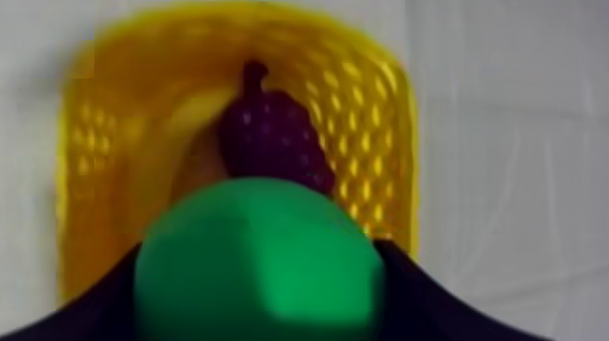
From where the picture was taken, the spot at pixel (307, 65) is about twenty-eight centimetres away.
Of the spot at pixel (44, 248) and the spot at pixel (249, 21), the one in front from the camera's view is the spot at pixel (249, 21).
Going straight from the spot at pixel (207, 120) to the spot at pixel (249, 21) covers eight centimetres.
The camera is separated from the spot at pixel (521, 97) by forty centimetres.
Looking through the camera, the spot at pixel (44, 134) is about twenty-seven centimetres away.
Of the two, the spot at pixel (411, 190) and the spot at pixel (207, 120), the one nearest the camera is the spot at pixel (411, 190).
